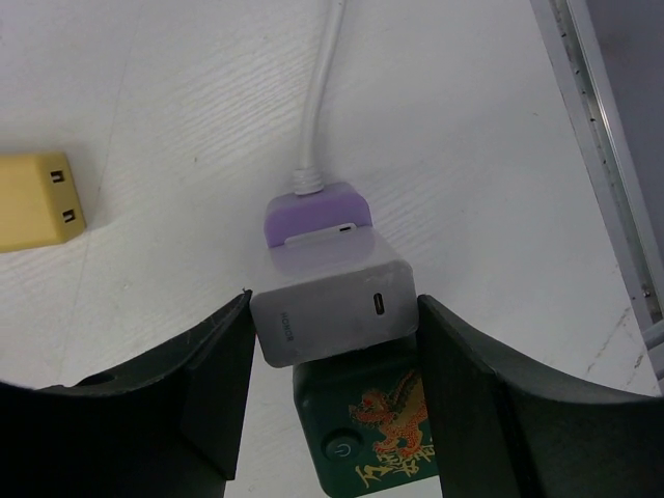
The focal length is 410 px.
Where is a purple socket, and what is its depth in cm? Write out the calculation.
Position in the image: (294, 215)
Edge pixels: (264, 223), (366, 201)
Apparent span = √((366 − 264)² + (223 − 201)²) = 104 px
Physical span ≈ 4.5 cm
Distance from the camera = focal length × physical span ÷ apparent span = 410 × 4.5 ÷ 104 = 17.7 cm
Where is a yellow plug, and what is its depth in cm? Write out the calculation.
Position in the image: (39, 206)
Edge pixels: (38, 154), (42, 245)
Apparent span = √((42 − 38)² + (245 − 154)²) = 91 px
Physical span ≈ 3.9 cm
Distance from the camera = focal length × physical span ÷ apparent span = 410 × 3.9 ÷ 91 = 17.6 cm
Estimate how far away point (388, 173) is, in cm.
21.1
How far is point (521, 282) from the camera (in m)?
0.239
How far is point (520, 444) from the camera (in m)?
0.065
